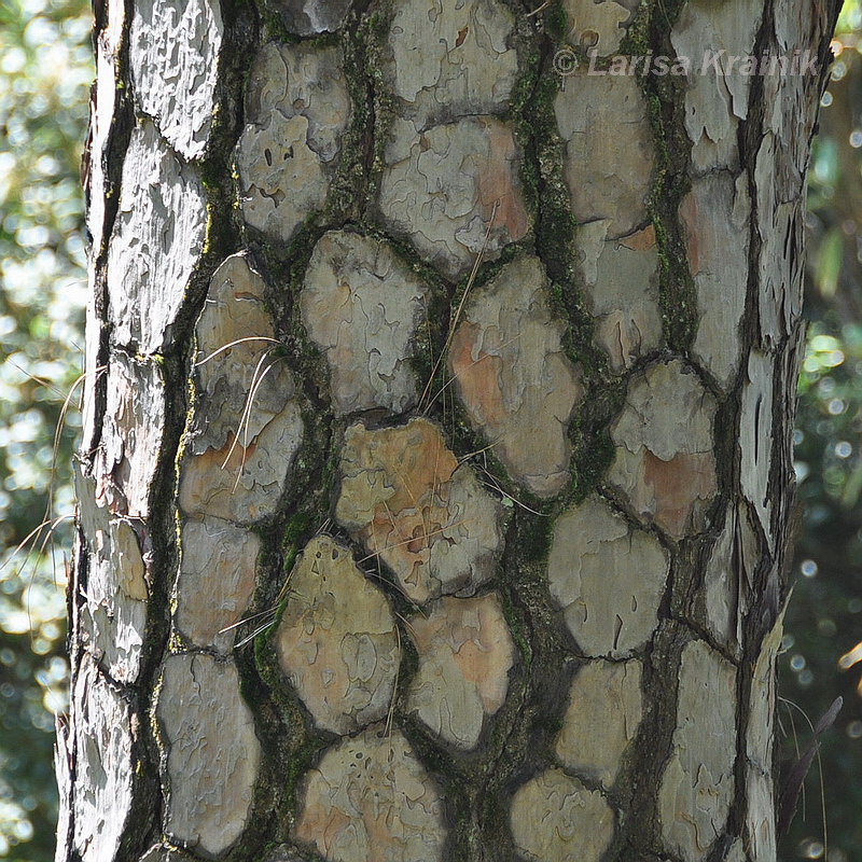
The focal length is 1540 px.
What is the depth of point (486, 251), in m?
0.98
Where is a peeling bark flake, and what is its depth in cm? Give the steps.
Location: (239, 405)
Edge pixels: (237, 522), (239, 254)
Apparent size = sqrt((239 - 237)^2 + (522 - 254)^2) = 268 px
Physical size ≈ 17.0 cm
Depth = focal length * physical size / apparent size = 1540 * 17.0 / 268 = 97.7 cm
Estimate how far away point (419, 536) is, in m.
0.97
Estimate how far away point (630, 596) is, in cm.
101.1
